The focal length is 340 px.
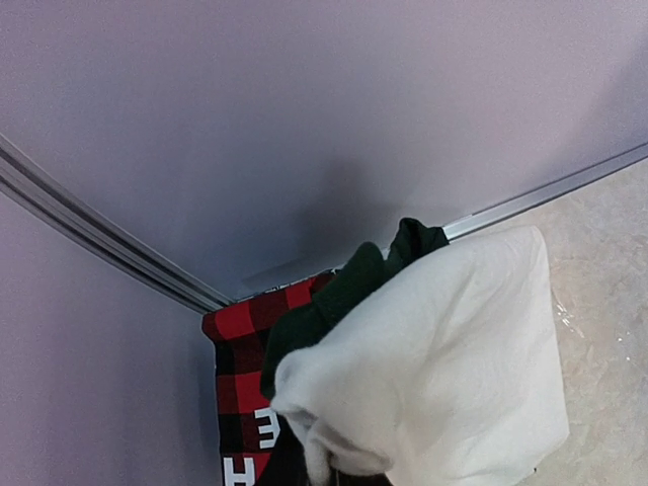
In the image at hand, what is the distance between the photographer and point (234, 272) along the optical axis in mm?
473

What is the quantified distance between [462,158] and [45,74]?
0.416 meters

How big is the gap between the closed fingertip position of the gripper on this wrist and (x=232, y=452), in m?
0.239

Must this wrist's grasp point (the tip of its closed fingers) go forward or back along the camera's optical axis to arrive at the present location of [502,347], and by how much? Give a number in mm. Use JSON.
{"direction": "forward", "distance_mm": 84}

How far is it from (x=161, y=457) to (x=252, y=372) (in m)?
0.165

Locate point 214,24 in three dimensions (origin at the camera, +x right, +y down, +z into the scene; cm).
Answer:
(-7.6, -15.0, 20.3)

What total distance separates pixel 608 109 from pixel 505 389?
0.393 meters

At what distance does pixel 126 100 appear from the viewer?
0.233m

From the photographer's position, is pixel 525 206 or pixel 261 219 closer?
pixel 261 219

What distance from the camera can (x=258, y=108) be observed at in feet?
0.888

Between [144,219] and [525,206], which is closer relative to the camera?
[144,219]

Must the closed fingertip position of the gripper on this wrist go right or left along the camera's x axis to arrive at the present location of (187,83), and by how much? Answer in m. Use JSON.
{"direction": "left", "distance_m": 0.104}

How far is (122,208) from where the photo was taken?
326mm

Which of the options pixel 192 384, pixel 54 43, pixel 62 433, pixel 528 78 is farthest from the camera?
pixel 192 384

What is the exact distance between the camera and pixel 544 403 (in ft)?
0.622

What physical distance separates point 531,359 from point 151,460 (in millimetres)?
373

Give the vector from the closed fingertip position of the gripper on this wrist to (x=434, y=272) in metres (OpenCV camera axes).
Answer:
(0.046, -0.038, 0.043)

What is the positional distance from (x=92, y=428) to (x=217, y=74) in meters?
0.335

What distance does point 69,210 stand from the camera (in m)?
0.291

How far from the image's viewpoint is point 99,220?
0.323m

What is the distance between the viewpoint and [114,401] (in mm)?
283

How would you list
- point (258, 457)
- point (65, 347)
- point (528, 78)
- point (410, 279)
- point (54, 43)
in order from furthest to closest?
point (528, 78), point (65, 347), point (54, 43), point (410, 279), point (258, 457)

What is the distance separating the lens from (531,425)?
7.23 inches

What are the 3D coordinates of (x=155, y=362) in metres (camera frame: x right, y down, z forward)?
(-0.201, 0.152, 0.366)

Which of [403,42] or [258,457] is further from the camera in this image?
[403,42]

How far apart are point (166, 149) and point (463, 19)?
279 millimetres

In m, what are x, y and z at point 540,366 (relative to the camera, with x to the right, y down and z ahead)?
(0.151, 0.089, 0.194)
